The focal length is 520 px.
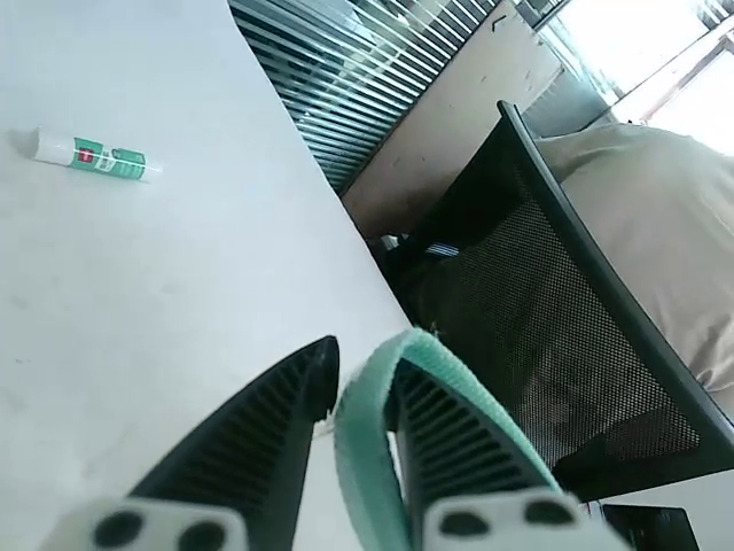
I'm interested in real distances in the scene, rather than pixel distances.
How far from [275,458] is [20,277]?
19.5 centimetres

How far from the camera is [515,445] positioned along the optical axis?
9.7 cm

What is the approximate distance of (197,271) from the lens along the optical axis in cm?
29.0

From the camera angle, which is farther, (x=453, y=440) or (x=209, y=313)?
(x=209, y=313)

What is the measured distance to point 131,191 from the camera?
28.4cm

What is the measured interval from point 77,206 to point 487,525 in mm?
258

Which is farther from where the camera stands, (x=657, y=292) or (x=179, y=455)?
(x=657, y=292)

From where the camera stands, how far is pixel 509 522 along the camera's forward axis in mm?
75

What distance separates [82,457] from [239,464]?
0.526 ft

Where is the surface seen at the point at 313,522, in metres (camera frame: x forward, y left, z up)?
(0.271, 0.034, -0.129)

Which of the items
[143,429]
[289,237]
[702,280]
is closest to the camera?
[143,429]

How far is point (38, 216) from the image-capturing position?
24.4cm

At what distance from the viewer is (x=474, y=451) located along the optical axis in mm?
95

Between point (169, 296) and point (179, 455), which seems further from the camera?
point (169, 296)

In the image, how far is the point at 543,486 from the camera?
8.9 cm

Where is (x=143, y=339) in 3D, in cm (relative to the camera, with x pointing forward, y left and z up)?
(25.3, 11.5, -3.1)

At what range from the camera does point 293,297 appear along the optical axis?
330 millimetres

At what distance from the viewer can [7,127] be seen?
256 millimetres

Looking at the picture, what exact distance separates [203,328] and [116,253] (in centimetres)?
5.8

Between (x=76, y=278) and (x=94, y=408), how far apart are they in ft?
0.204

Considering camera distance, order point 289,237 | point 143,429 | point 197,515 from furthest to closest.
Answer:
point 289,237 → point 143,429 → point 197,515

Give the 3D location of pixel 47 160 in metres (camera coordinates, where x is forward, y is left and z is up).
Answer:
(0.257, 0.165, 0.057)

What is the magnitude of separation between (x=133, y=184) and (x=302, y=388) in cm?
22.4
